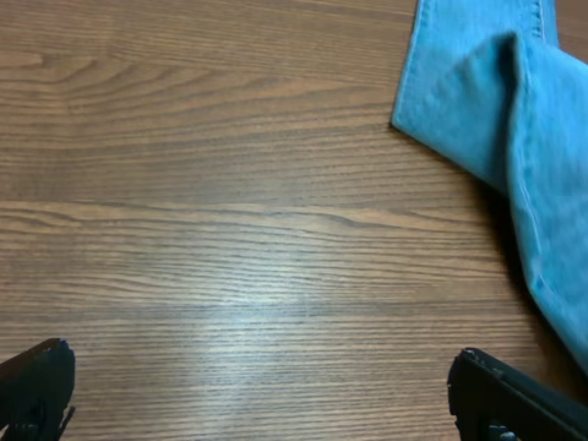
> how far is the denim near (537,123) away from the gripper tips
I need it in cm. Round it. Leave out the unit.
32
